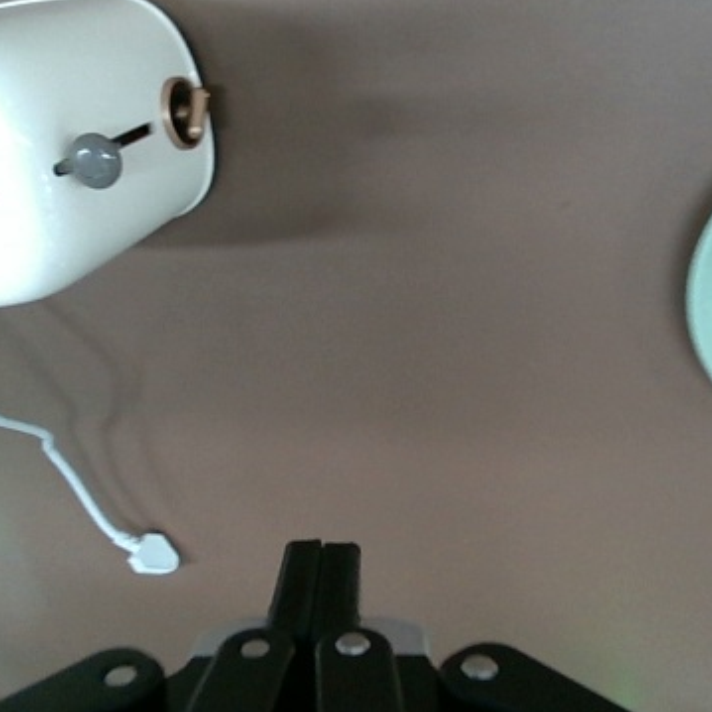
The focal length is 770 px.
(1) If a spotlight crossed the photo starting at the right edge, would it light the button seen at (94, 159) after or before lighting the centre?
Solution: after
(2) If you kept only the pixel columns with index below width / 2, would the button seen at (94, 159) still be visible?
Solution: yes
